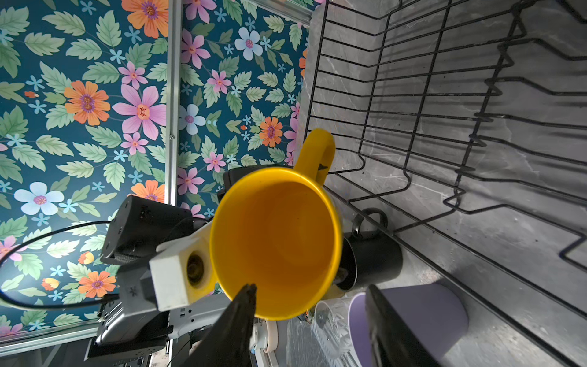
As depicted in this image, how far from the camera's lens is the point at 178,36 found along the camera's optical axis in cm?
57.1

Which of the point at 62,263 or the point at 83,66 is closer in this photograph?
the point at 83,66

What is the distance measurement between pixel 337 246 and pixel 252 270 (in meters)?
0.07

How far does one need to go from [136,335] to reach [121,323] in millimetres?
63

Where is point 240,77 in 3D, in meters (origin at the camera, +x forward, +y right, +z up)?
(0.693, -0.223, 0.316)

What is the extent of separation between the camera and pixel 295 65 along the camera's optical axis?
762mm

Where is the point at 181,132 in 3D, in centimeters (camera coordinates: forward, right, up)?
(65.7, -40.3, 13.3)

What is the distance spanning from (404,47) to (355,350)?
0.42 metres

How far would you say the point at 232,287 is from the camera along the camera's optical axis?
0.12 meters

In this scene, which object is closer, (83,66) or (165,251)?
(165,251)

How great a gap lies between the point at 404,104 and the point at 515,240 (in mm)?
220

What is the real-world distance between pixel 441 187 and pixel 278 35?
69.8 cm

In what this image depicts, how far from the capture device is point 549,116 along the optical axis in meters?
0.20

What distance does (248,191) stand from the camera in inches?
5.28

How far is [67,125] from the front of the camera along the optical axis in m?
0.54

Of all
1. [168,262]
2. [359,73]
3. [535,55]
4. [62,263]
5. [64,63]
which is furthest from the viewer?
[62,263]

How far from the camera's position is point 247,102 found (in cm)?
72.1

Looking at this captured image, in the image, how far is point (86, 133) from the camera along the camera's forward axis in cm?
56.2

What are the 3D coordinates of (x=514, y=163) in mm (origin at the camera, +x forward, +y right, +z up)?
(219, 221, 14)

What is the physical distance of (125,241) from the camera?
0.19m

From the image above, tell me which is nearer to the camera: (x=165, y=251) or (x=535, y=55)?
(x=165, y=251)

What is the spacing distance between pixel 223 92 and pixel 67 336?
33.05 inches

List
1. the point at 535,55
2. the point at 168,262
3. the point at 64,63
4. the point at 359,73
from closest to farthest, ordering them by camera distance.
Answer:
the point at 168,262
the point at 535,55
the point at 359,73
the point at 64,63
